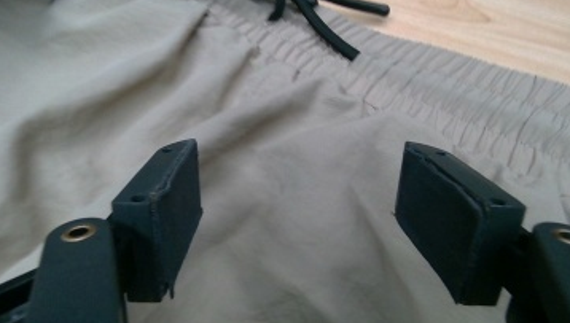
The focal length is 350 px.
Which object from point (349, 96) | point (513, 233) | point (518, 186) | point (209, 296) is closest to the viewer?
point (513, 233)

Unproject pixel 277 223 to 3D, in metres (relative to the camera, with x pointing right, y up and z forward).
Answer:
(-0.003, -0.022, 0.126)

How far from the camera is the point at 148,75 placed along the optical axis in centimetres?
16.9

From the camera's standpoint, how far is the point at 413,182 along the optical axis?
0.096 meters

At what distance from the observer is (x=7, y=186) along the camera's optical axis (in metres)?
0.133

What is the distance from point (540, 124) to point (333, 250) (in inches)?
4.19

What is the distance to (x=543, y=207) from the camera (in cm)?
12.0

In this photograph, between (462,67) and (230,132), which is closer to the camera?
(230,132)

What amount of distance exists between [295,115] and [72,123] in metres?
0.105

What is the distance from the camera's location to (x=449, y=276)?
0.081 m

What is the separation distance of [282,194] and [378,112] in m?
0.063

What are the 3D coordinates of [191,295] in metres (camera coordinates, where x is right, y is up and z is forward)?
(-0.029, -0.042, 0.108)

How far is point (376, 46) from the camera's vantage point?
0.181 metres

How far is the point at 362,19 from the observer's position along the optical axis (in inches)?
7.68

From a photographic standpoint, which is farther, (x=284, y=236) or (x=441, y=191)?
(x=284, y=236)

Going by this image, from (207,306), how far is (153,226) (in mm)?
47

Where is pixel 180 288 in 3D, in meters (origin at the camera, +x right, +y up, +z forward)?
(-0.033, -0.040, 0.109)

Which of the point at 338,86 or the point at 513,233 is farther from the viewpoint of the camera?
the point at 338,86

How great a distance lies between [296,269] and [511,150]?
101 millimetres

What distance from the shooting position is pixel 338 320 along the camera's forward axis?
10.1 cm

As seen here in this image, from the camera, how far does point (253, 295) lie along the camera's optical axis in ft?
0.355

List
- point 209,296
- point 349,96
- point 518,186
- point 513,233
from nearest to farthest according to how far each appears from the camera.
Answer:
point 513,233
point 209,296
point 518,186
point 349,96

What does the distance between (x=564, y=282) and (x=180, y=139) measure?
0.435 feet
